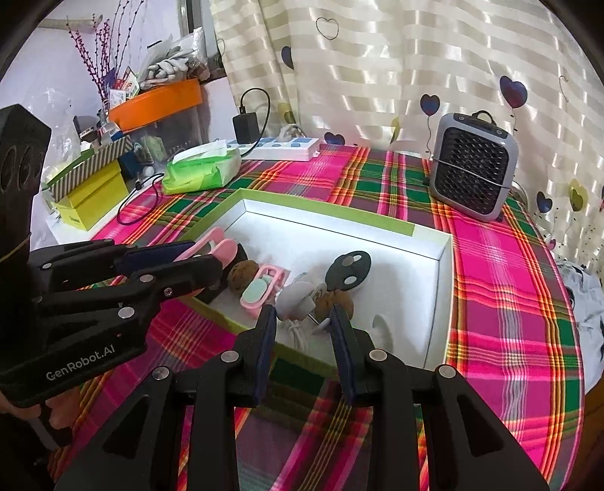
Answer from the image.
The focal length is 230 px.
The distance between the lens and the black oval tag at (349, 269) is 7.2 inches.
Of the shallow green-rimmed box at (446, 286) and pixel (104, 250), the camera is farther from the shallow green-rimmed box at (446, 286).
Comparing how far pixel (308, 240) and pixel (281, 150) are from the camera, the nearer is pixel (308, 240).
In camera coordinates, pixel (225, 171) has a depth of 13.3 inches.
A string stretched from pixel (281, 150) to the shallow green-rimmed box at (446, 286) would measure 14.5 inches.
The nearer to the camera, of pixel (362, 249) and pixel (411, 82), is pixel (362, 249).
